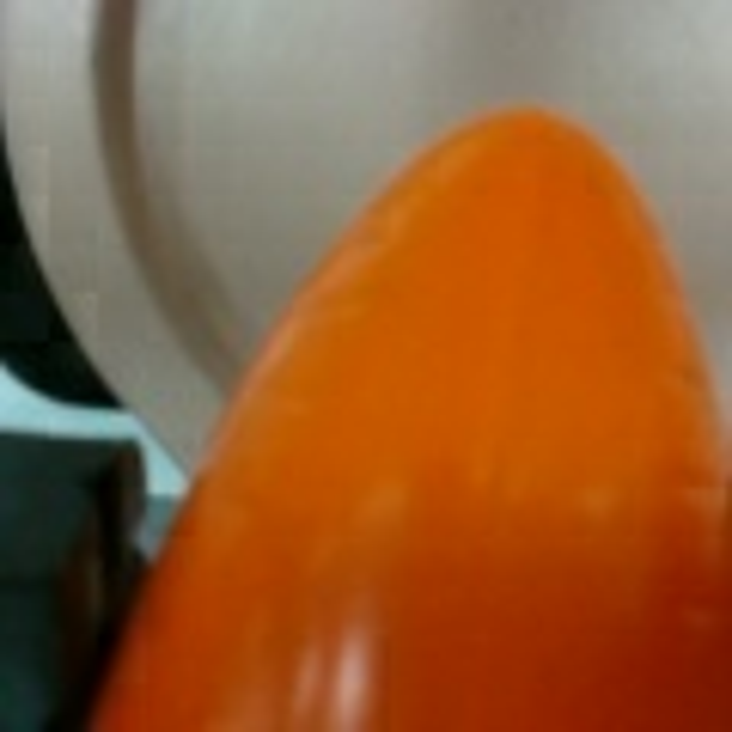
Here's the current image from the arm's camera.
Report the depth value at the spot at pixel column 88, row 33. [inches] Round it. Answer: 4 inches.
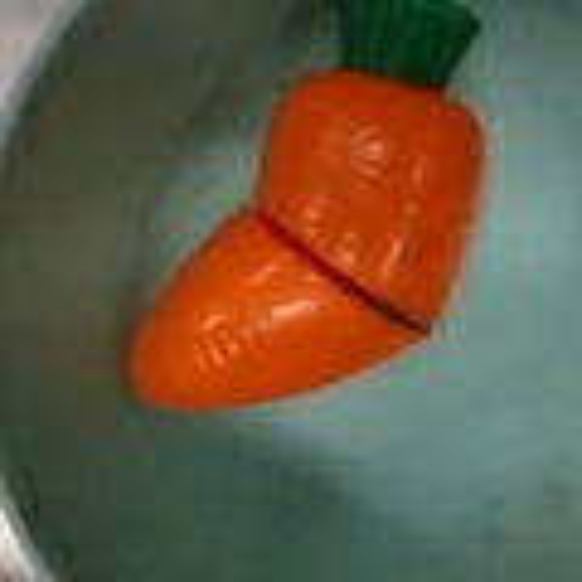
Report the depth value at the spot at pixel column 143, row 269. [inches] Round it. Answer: 5 inches.
